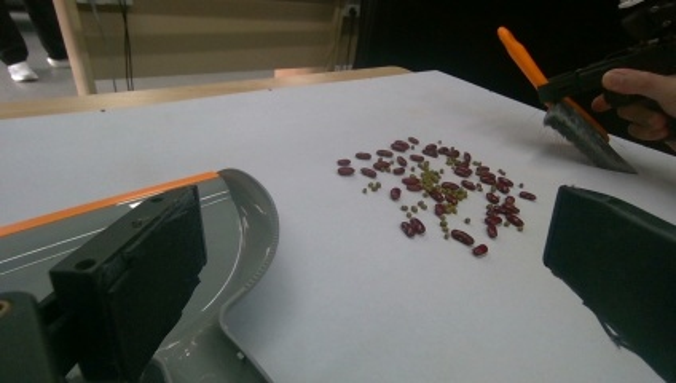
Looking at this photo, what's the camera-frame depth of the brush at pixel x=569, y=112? Around 39.4 centimeters
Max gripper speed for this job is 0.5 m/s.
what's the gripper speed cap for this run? The gripper speed is capped at 0.5 m/s.
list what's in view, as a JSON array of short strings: ["dustpan", "brush", "red beans", "small green beans", "table", "gripper fingers", "hand", "person's shoes"]
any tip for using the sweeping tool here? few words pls Hold the handle, sweep gently
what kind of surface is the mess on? A flat white tabletop
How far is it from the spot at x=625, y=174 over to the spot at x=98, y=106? Around 62.3 centimeters
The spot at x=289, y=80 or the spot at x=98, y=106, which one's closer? The spot at x=98, y=106
